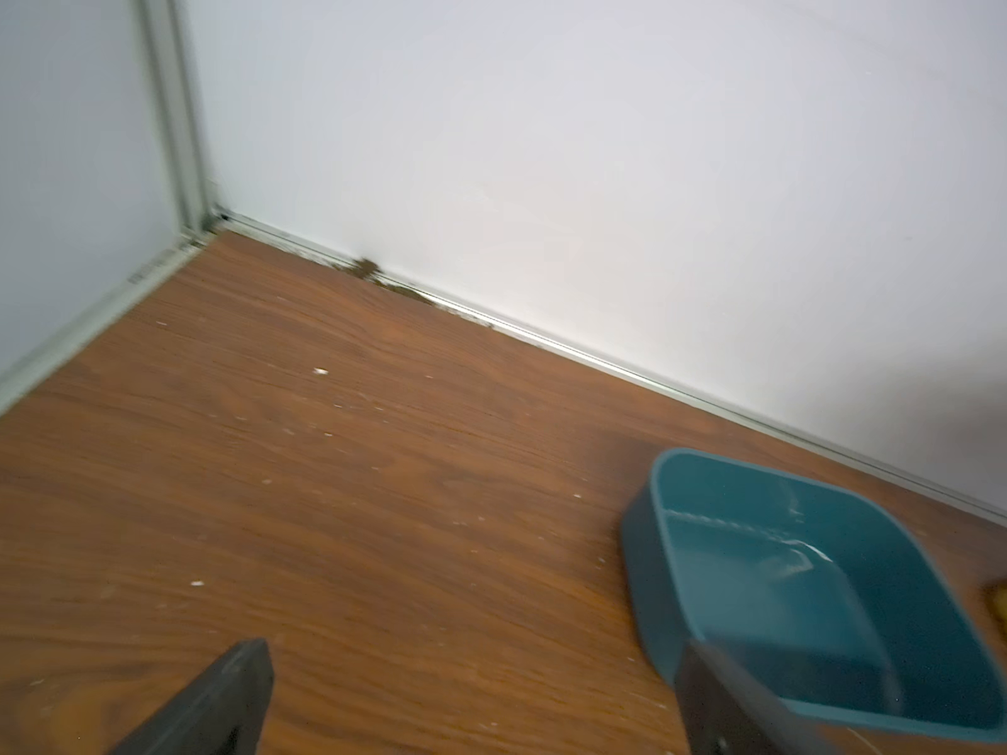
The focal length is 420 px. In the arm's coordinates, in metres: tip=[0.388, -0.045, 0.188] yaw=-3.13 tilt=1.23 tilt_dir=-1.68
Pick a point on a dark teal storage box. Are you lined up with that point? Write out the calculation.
Dark teal storage box: at (771, 567)
Where the gripper would land if lowered straight down: (360, 749)
Offset right in the picture ≈ 0.328 m
Offset up in the picture ≈ 0.123 m
Picture right, in the arm's axes = (cos(yaw), sin(yaw)) = (cos(-3.13), sin(-3.13)) = (-1.000, -0.012)
Picture up, in the arm's axes = (-sin(yaw), cos(yaw)) = (0.012, -1.000)
Move = offset right × picture right + offset up × picture up = 0.328 × (-1.000, -0.012) + 0.123 × (0.012, -1.000) = (-0.327, -0.127) m
Target = tip + move = (0.388, -0.045) + (-0.327, -0.127) = (0.061, -0.172) m
Distance to move = √((-0.327)² + (-0.127)²) = 0.351 m
Lined up (within 0.02 m)? 0.351 ≥ 0.02, so no
